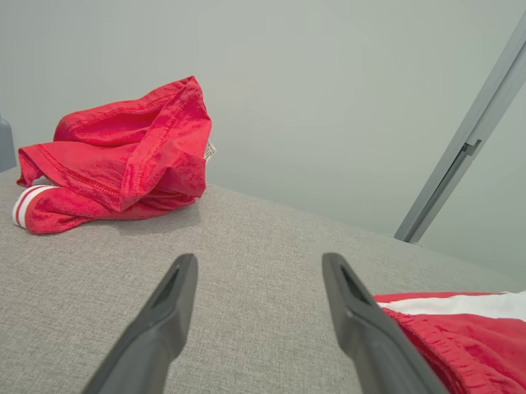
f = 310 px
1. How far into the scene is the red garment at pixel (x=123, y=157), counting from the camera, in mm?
approx. 278 mm
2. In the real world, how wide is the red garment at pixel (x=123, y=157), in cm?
approx. 16.7 cm
